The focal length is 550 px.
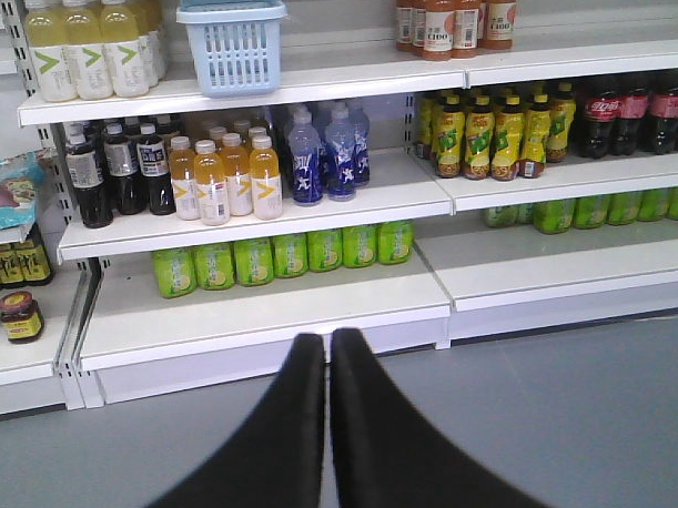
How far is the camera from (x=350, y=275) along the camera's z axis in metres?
1.498

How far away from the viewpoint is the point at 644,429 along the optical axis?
122.7 cm

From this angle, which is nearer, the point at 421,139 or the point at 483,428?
the point at 483,428

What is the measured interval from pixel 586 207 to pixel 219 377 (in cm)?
114.8

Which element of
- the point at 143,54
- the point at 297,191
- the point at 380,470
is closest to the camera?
the point at 380,470

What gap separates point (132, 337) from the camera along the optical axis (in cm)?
129.9

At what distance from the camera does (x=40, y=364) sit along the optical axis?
1227 millimetres

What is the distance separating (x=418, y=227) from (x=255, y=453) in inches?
64.69

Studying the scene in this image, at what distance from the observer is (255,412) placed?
3.26 inches

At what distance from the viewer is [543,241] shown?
1618 mm

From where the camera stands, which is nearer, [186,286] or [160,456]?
[160,456]

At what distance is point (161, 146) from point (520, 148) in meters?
0.865

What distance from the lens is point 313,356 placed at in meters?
0.102

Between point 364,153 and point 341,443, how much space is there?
4.251ft

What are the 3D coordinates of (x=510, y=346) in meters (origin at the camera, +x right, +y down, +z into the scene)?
(0.450, 0.242, 1.463)

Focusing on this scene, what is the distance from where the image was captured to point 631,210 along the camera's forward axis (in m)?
1.665

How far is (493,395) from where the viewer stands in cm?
132.0

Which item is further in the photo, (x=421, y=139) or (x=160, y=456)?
(x=421, y=139)

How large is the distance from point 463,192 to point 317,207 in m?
0.358

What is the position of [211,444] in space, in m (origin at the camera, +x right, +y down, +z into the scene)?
(-0.282, 0.421, 1.226)

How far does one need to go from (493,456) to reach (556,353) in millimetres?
390

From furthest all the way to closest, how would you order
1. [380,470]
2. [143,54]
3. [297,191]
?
[297,191], [143,54], [380,470]

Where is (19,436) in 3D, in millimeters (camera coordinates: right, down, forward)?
(-728, 416, 1251)
